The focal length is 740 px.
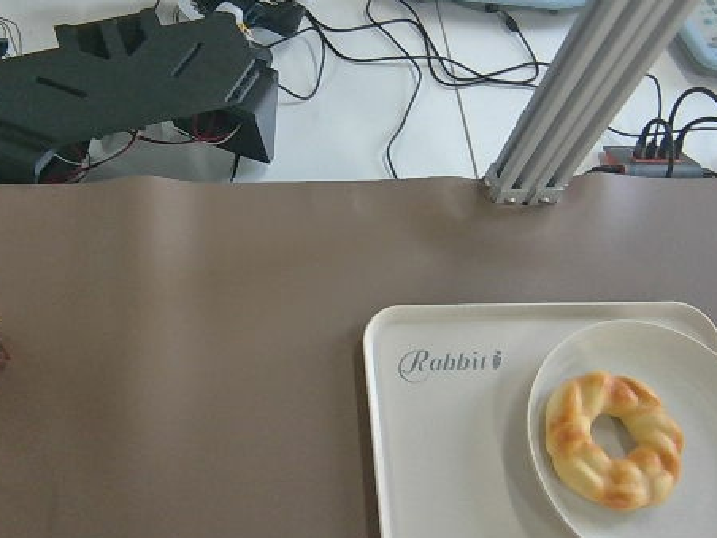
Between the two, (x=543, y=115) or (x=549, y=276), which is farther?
(x=549, y=276)

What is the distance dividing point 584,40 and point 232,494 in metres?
0.406

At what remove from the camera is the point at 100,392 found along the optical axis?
54.7 centimetres

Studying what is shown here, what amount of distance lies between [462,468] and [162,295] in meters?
0.270

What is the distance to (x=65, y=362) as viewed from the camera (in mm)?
553

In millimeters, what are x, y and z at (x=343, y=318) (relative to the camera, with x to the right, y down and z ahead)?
(-13, 41, 610)

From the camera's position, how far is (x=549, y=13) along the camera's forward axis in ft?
3.243

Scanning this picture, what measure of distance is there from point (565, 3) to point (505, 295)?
495 millimetres

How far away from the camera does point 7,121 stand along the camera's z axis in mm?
621

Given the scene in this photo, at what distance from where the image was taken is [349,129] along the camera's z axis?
33.21 inches

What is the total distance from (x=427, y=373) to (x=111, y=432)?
0.810 feet

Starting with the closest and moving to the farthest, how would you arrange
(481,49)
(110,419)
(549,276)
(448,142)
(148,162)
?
(110,419)
(549,276)
(148,162)
(448,142)
(481,49)

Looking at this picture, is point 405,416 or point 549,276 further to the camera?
point 549,276

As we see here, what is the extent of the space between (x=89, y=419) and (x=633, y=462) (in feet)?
1.321

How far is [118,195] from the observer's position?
0.627m

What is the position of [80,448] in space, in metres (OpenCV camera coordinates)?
(-0.201, 0.130, 0.525)

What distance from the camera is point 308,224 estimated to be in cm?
64.7

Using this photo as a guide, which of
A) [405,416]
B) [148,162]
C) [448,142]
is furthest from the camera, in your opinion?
[448,142]

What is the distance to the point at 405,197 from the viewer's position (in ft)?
2.224

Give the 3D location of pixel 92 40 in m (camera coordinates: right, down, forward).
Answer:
(-0.258, -0.222, 0.694)

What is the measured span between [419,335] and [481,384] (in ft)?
0.204

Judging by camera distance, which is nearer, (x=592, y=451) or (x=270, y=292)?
(x=592, y=451)

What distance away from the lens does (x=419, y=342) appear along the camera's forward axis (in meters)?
0.609
